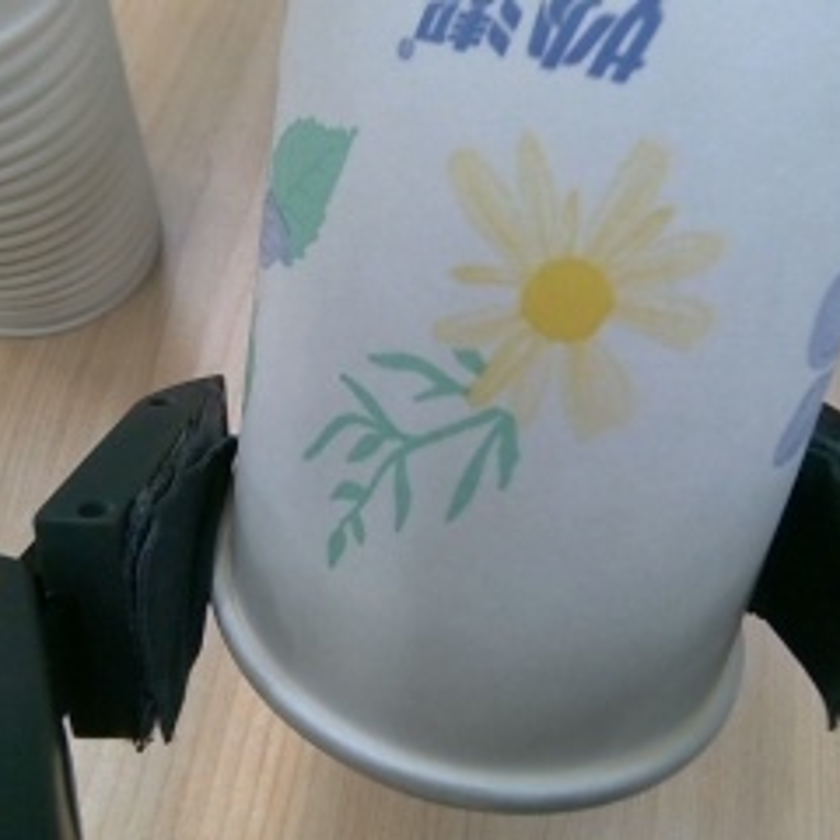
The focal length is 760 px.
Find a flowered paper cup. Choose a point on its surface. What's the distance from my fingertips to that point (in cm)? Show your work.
Where the fingertips would meet: pixel (464, 463), depth ≈ 11.2 cm
Flowered paper cup: pixel (582, 183), depth ≈ 5.6 cm
Ahead = object depth - fingertip depth = 5.6 - 11.2 = -5.6 cm
Right of the fingertips ≈ 0.3 cm
Down from the fingertips ≈ -2.4 cm
Straight-line distance = √(ahead² + right² + down²) = √((-5.6)² + 0.3² + (-2.4)²) = 6.1 cm
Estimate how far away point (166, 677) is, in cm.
7.9
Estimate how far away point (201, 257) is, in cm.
22.6
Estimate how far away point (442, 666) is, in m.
0.073
